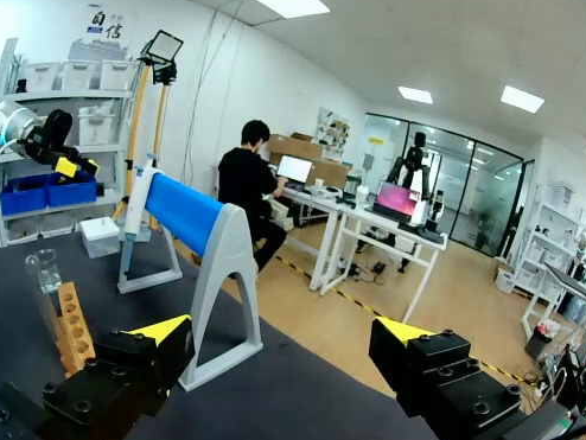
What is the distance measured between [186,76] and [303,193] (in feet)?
5.946

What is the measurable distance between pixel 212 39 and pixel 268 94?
115.9 cm

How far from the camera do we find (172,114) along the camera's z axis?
2.231 metres

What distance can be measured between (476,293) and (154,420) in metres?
3.370

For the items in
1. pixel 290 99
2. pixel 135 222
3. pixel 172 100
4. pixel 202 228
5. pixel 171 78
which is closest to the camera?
pixel 202 228

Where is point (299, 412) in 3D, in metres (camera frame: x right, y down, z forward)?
(0.013, 0.281, 0.289)

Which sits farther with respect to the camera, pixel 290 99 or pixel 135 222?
pixel 290 99

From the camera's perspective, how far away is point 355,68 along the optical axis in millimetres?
3520

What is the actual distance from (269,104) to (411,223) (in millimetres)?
2532

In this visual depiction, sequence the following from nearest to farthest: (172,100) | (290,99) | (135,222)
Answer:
(135,222), (172,100), (290,99)

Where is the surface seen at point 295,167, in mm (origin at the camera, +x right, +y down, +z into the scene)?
(28, -480, 2271)

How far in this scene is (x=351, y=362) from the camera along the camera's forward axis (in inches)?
51.27

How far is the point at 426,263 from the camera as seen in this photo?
144.5cm

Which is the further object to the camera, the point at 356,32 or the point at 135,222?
the point at 356,32

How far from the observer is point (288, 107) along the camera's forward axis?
3554 mm

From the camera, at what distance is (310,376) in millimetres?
362

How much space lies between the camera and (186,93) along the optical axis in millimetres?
2267

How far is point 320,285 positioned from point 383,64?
3.224 m

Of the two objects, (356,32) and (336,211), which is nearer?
(336,211)

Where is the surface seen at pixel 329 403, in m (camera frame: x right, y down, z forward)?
(0.059, 0.283, 0.309)

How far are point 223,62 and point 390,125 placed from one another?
13.634 feet

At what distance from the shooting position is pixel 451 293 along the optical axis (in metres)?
2.355

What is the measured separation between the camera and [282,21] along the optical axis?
2346 millimetres
